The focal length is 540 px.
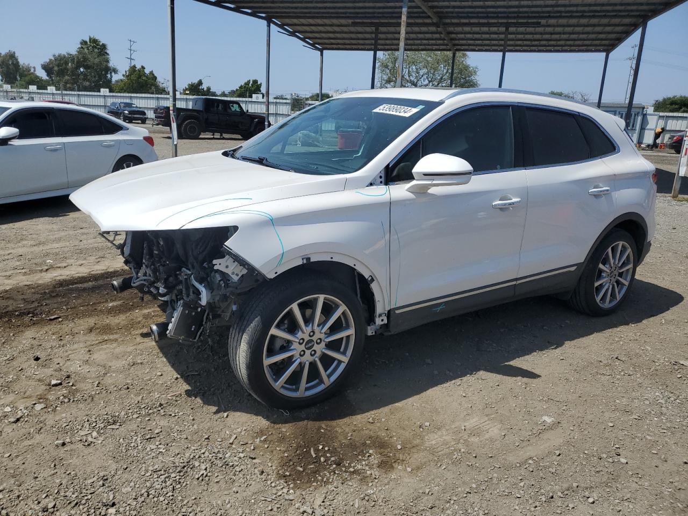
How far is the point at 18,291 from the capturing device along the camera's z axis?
15.9 feet

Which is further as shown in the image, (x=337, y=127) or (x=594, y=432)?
(x=337, y=127)

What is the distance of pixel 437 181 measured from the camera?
10.5ft

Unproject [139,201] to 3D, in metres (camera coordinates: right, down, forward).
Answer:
(-1.17, -0.32, 3.10)

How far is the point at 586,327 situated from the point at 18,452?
421 centimetres

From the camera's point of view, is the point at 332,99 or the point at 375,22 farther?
the point at 375,22

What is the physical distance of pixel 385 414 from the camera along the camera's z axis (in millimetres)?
3238

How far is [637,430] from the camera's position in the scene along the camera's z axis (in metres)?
3.20

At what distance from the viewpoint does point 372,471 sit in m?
2.75

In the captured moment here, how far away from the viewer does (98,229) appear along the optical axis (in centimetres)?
701

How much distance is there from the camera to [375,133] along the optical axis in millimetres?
3600

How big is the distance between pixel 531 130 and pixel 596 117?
3.02 ft

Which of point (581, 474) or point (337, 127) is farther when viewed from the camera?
point (337, 127)

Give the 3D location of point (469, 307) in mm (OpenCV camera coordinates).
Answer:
(894, 350, 3861)

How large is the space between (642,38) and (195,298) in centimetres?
1464

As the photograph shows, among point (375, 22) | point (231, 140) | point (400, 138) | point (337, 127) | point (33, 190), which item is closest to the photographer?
point (400, 138)

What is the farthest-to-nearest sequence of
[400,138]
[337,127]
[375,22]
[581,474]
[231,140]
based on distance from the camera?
[231,140]
[375,22]
[337,127]
[400,138]
[581,474]

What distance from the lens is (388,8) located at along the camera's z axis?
45.5 ft

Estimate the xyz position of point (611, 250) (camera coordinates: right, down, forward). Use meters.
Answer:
(2.33, -0.06, 4.72)

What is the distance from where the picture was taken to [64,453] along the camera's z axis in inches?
109

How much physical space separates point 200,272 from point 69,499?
1.25 metres

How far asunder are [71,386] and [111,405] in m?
0.37

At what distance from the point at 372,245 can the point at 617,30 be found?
50.1ft
